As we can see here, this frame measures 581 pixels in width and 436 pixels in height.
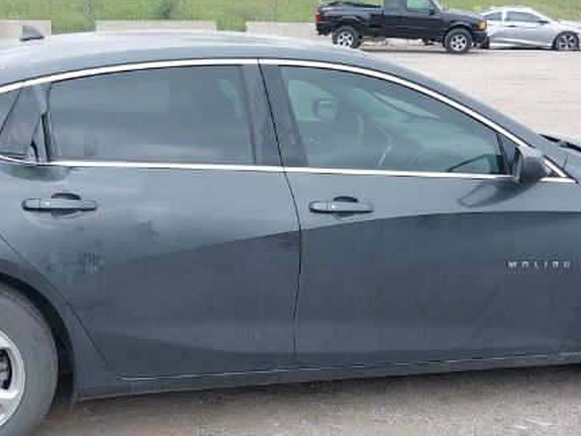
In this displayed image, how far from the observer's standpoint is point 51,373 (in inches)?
140

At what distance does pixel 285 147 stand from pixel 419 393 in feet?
4.36

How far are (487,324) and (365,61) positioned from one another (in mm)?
1184

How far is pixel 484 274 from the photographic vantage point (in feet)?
13.2

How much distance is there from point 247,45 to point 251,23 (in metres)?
26.2

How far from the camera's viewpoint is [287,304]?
3775 millimetres

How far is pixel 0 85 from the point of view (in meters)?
3.60

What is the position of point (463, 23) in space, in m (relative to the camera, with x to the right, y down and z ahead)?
(4.49, -5.08, 26.22)

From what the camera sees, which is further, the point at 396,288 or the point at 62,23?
the point at 62,23

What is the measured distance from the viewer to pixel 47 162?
357 cm

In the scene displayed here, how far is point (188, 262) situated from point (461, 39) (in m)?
23.7

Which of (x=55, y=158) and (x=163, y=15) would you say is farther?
(x=163, y=15)

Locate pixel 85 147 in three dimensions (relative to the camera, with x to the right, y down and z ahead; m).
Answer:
(-0.76, -0.26, 3.63)

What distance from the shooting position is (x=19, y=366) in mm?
3500

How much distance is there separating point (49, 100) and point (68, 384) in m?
1.31

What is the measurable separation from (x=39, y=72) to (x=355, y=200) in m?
1.29

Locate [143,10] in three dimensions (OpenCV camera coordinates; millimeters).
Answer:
(-4526, -6391, 30154)

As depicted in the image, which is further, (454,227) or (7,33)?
(7,33)

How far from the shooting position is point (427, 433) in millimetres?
3994

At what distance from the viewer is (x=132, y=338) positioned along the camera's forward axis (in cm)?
363

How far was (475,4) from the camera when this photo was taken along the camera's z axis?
121 feet
